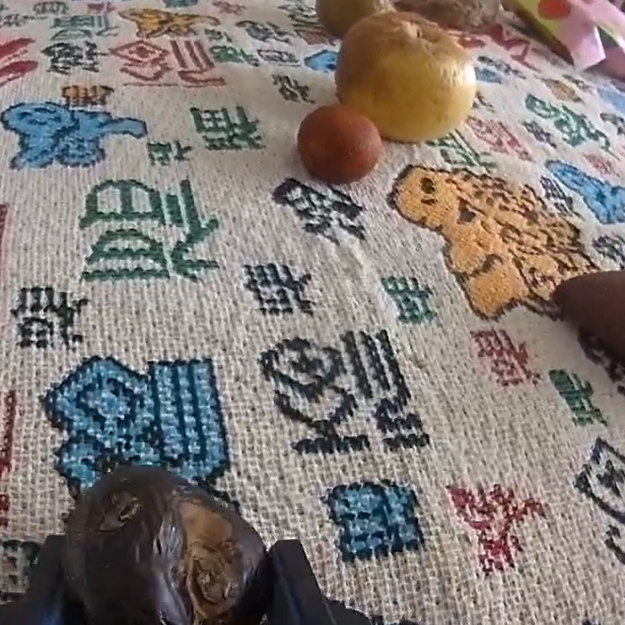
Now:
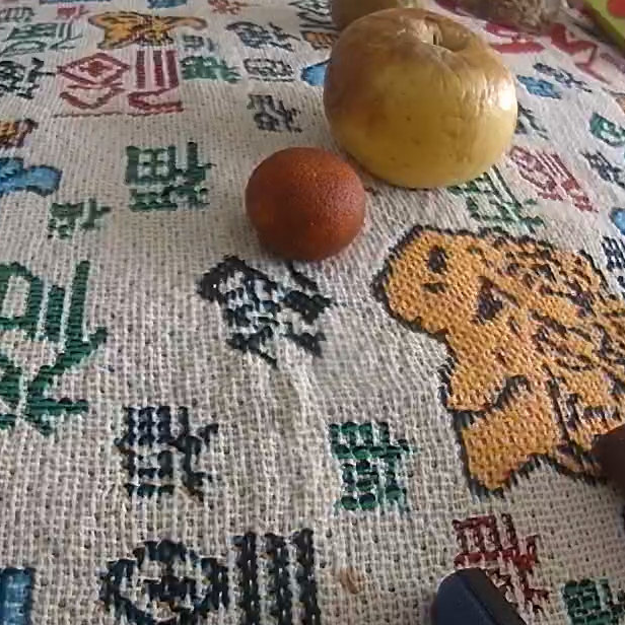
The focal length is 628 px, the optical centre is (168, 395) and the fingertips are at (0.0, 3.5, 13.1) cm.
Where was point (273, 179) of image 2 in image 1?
[321, 125]
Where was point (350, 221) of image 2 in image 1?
[373, 154]
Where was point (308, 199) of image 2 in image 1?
[348, 138]
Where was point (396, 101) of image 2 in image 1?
[396, 77]
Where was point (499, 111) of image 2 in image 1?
[466, 85]
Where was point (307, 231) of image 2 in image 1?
[348, 160]
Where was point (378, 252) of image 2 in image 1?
[387, 180]
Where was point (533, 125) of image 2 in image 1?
[482, 102]
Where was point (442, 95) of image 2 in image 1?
[429, 73]
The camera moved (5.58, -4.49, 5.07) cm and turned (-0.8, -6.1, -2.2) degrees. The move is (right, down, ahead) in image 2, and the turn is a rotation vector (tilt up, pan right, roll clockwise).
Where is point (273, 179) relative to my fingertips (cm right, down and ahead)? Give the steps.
In image 1: (321, 125)
Lens distortion: too large to triangulate
Depth ≈ 15.2 cm
Right of the camera ≈ 2.7 cm
Down from the camera ≈ -5.5 cm
Offset = (right, down, depth) - fingertips = (2.7, -5.5, 15.2) - (0.0, 3.5, 13.1) = (2.7, -9.0, 2.1) cm
Between the fingers? no
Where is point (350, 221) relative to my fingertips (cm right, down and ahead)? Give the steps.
In image 1: (373, 154)
Lens distortion: too large to triangulate
Depth ≈ 15.3 cm
Right of the camera ≈ 4.7 cm
Down from the camera ≈ -4.5 cm
Offset = (right, down, depth) - fingertips = (4.7, -4.5, 15.3) - (0.0, 3.5, 13.1) = (4.7, -8.0, 2.2) cm
Between the fingers? no
